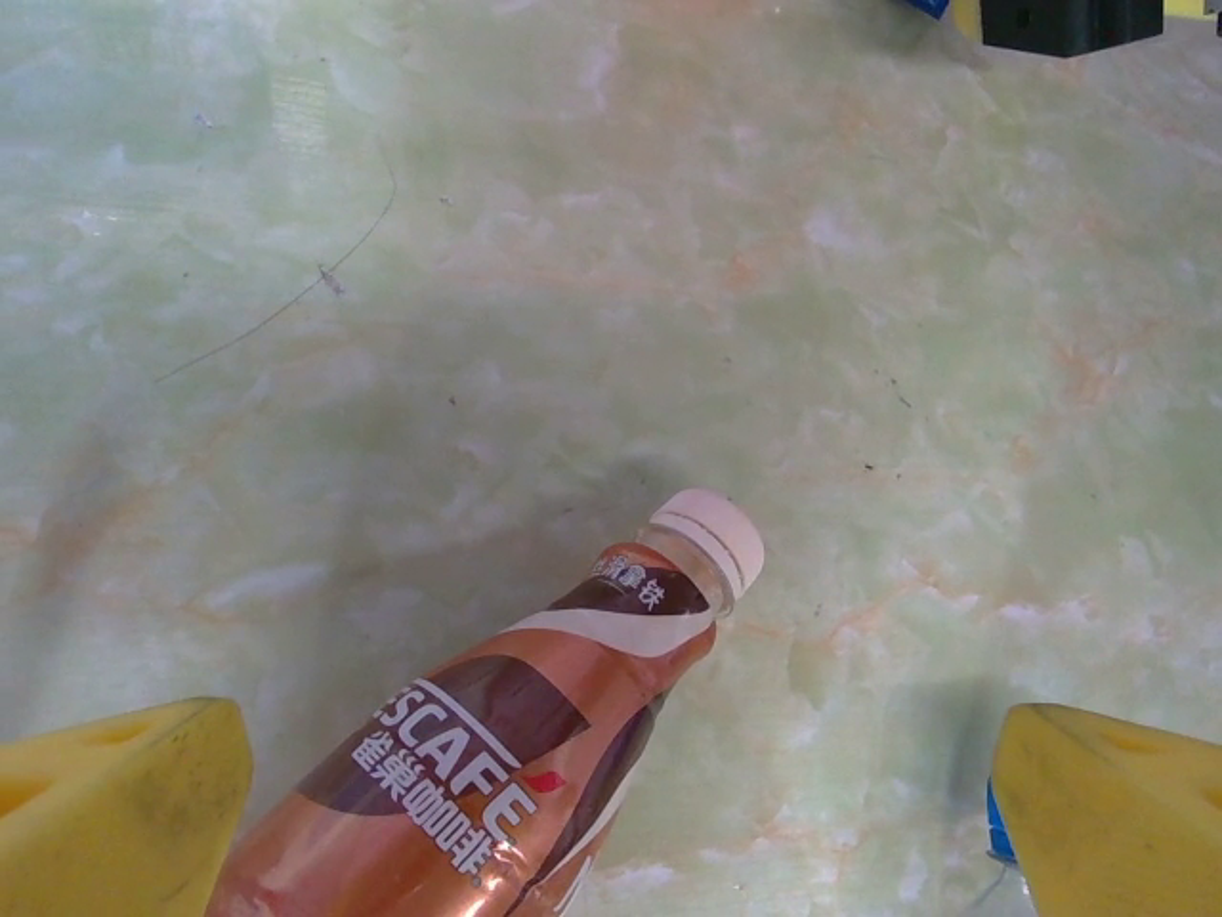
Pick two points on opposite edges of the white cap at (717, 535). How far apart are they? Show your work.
Actual size ≈ 3.0 cm
Edges: (675, 497), (758, 572)
Size in pixels = √((758 - 675)² + (572 - 497)²) = 112 px
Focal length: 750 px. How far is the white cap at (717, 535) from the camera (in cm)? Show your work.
Distance = focal length × actual size / size in pixels = 750 × 3.0 / 112 = 20.1 cm
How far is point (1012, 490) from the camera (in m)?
0.264
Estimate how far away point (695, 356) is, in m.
0.245
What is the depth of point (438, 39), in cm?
25.1
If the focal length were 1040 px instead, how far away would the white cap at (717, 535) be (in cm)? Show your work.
Distance = focal length × actual size / size in pixels = 1040 × 3.0 / 112 = 27.9 cm
